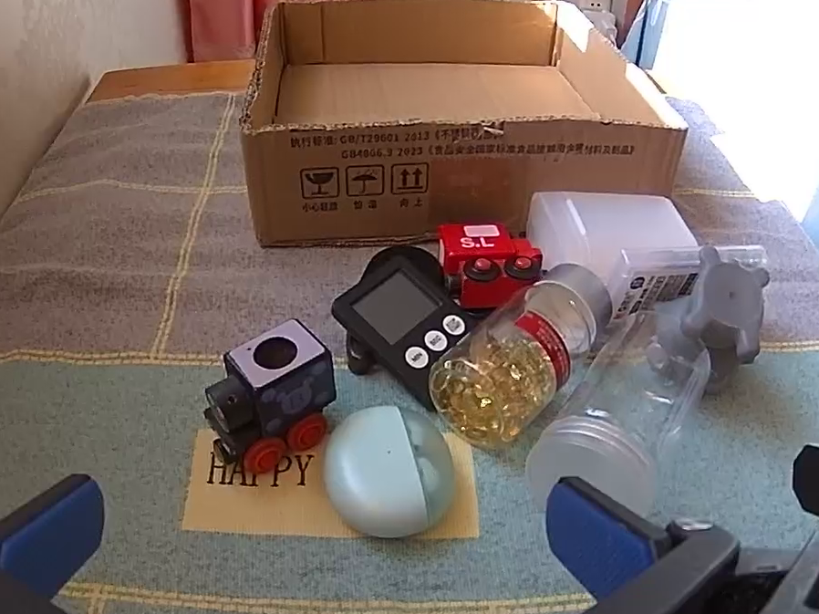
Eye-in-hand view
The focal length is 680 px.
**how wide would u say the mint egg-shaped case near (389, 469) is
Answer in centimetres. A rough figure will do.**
5 centimetres

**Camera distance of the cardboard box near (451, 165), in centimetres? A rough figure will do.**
36 centimetres

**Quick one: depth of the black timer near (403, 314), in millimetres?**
325 millimetres

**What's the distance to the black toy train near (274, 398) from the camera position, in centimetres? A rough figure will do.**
26 centimetres

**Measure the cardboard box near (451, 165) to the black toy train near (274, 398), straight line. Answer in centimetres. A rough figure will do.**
17 centimetres

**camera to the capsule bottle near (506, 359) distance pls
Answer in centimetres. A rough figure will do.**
27 centimetres

